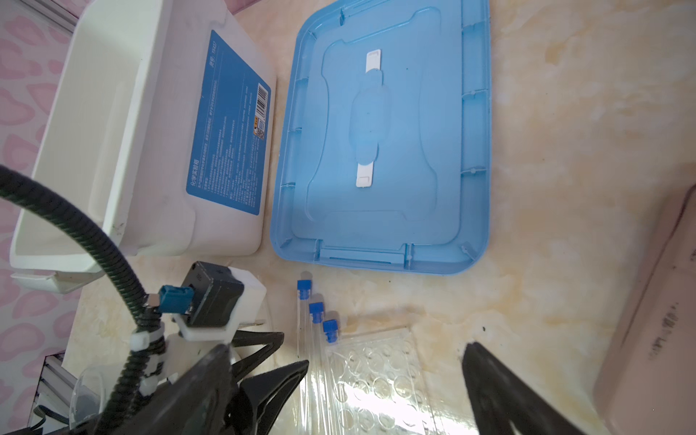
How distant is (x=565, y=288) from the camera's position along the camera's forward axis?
0.187 meters

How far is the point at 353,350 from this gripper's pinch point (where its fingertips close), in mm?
175

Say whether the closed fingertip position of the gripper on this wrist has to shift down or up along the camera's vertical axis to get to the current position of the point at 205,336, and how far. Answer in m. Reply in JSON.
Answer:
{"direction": "down", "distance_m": 0.022}

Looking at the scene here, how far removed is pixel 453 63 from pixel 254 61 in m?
0.256

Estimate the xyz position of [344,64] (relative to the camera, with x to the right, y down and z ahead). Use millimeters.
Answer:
(-2, -191, 323)

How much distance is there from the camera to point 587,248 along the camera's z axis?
186 millimetres

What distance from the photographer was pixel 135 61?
37.5 cm

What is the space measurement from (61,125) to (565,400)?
0.583 meters

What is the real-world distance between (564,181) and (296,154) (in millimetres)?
284

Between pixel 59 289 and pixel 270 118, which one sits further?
pixel 270 118

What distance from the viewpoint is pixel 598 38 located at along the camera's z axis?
208 millimetres

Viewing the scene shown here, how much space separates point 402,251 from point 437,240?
1.35 inches

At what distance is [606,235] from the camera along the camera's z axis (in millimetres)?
182

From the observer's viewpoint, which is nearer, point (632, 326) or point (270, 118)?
point (632, 326)

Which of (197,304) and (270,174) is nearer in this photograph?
(197,304)

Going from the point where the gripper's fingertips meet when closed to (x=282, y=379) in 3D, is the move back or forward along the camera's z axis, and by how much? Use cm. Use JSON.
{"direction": "forward", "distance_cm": 11.1}

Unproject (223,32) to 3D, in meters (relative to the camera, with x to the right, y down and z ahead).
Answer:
(-0.145, -0.206, 0.288)

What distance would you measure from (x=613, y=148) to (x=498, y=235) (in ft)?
0.336

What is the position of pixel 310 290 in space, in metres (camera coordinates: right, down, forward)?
(-0.042, 0.080, 0.286)

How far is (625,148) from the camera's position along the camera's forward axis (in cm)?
18.7

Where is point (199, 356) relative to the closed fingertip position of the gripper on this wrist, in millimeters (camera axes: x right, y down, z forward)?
(-107, 45, 86)

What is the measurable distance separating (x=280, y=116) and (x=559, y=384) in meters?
0.410

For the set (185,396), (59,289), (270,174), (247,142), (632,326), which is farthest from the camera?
(270,174)

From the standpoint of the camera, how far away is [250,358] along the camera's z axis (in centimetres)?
24.9

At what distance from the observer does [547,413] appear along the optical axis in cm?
6.1

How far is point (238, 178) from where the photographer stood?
297 mm

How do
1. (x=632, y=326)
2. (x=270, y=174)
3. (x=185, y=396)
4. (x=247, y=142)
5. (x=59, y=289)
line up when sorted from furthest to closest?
(x=270, y=174), (x=247, y=142), (x=59, y=289), (x=632, y=326), (x=185, y=396)
